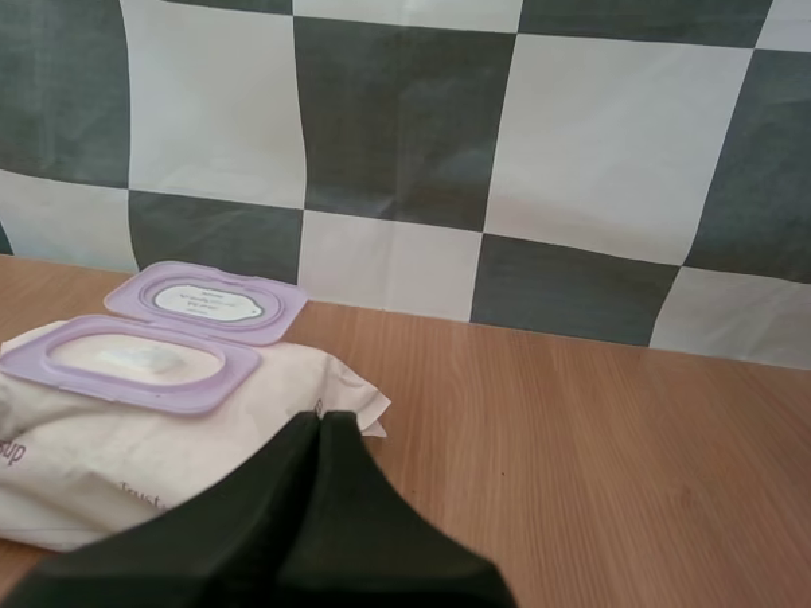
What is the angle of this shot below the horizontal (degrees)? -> 28
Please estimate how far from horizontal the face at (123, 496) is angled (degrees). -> 88
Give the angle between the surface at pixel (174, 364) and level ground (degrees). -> 6
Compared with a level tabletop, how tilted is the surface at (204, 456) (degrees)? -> 16
